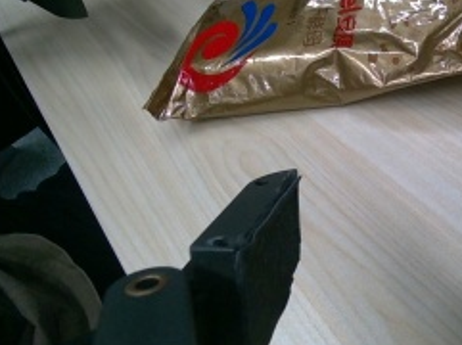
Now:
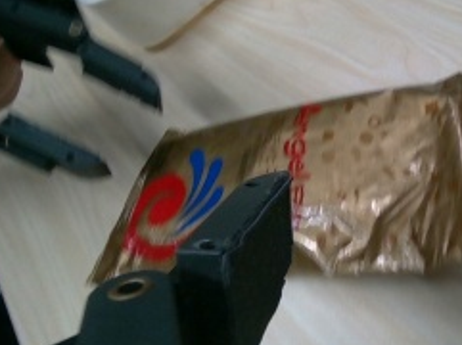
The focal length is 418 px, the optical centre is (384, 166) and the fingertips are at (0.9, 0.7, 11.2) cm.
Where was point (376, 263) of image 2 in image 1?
[424, 74]
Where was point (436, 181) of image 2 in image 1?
out of view
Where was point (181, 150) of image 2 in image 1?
[230, 6]
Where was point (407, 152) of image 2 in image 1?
out of view
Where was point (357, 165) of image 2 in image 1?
out of view
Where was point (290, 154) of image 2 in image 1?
out of view
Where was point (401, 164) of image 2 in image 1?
out of view
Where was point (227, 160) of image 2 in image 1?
[279, 3]
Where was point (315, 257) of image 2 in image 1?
[366, 73]
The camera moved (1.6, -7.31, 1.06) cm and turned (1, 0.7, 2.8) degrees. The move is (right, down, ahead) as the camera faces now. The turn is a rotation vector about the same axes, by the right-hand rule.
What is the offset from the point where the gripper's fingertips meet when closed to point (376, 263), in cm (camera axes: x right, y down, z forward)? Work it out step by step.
Match in image 1: (424, 74)
Lens distortion: small
Without the rotation = (424, 74) rotated by (-1, -0.7, -2.8) degrees = (414, 80)
Disparity in y = 80 - 263 = -183 px
Pixels from centre = 80 - 166 = -86 px
Depth = (focal length · move down - pixels from centre · move ahead) / disparity = (418 · (-7.31) - (-86) · 1.06) / (-183) = (-3055.58 - (-91.16)) / (-183) = -2964.42 / (-183) = 16.2 cm
Right of the camera = (x - centre x) · depth / focal length = (376 - 384) · 16.2 / 418 = -0.3 cm
Down from the camera = (y - centre y) · depth / focal length = (263 - 166) · 16.2 / 418 = 3.8 cm
From the fingertips = (right, down, depth) - fingertips = (-0.3, 3.8, 16.2) - (0.9, 0.7, 11.2) = (-1.2, 3.1, 5.0) cm
Between the fingers? no
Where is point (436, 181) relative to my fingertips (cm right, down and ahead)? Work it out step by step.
Match in image 1: out of view, so can't triangulate
Depth by eye ≈ 16.2 cm
Right of the camera = (x - centre x) · depth / focal length = (436 - 384) · 16.2 / 418 = 2.0 cm
Down from the camera = (y - centre y) · depth / focal length = (181 - 166) · 16.2 / 418 = 0.6 cm
From the fingertips = (right, down, depth) - fingertips = (2.0, 0.6, 16.2) - (0.9, 0.7, 11.2) = (1.1, -0.1, 5.0) cm
Between the fingers? no
